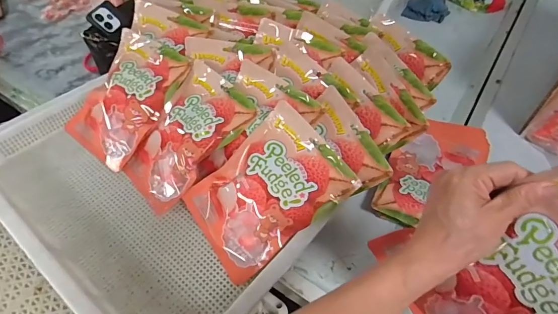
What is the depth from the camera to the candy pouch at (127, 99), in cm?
59.1
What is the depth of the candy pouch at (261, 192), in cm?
47.6
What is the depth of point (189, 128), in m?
0.529
